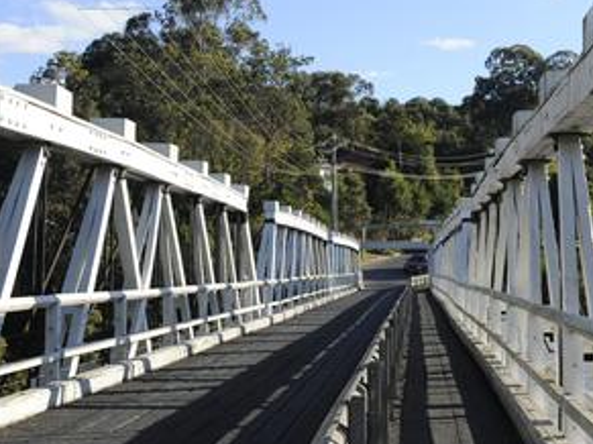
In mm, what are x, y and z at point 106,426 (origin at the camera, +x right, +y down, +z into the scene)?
(-1624, 1757, 9239)

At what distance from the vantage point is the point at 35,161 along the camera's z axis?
11.0m

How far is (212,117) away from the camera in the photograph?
61044 mm

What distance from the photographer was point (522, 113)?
44.3ft

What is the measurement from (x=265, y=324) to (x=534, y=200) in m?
14.6

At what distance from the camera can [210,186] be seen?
827 inches

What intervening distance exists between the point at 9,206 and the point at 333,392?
403 centimetres

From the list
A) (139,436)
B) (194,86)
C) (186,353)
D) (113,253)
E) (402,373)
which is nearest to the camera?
(139,436)

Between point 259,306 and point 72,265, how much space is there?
13.6 metres

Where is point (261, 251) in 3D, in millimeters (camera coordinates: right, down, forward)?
(-1051, 879, 32546)

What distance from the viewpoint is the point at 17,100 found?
10.3 meters

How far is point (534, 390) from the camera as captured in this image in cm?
1042

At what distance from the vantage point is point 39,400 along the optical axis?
33.1 feet

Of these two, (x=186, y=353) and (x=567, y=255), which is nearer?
(x=567, y=255)

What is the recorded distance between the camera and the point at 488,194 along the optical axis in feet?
64.6

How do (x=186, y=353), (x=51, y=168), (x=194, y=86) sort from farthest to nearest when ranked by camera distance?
(x=194, y=86), (x=51, y=168), (x=186, y=353)

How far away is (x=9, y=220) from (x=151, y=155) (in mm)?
5361

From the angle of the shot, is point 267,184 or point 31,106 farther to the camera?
point 267,184

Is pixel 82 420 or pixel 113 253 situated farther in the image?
pixel 113 253

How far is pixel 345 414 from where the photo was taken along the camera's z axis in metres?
5.02

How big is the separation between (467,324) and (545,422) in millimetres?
13184

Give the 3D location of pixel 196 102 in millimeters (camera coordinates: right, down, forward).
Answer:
(-5664, -6712, 61748)

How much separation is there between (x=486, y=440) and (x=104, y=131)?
6.54 meters
